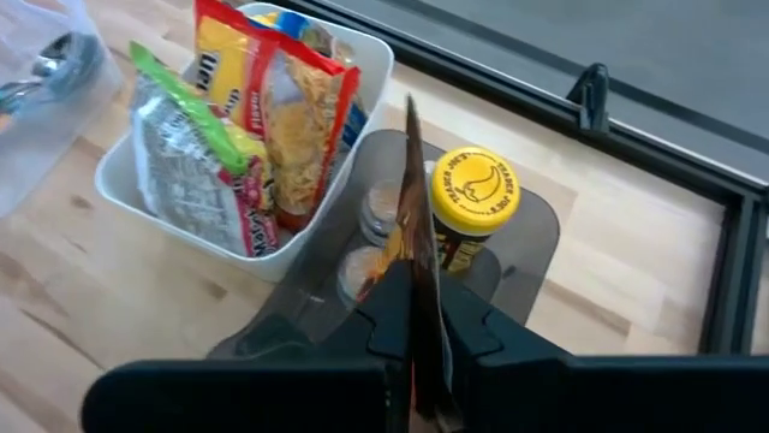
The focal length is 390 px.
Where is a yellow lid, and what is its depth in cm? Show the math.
Position in the image: (476, 188)
Opposite edges: (475, 147), (475, 235)
Span in the image = 235 - 147 = 88 px
Physical span: about 4.9 cm
Distance = focal length * physical span / span in the image = 390 * 4.9 / 88 = 21.7 cm
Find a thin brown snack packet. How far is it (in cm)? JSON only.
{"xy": [436, 391], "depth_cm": 8.0}
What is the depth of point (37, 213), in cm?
32.0
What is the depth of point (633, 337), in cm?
29.0
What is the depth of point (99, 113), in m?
0.365
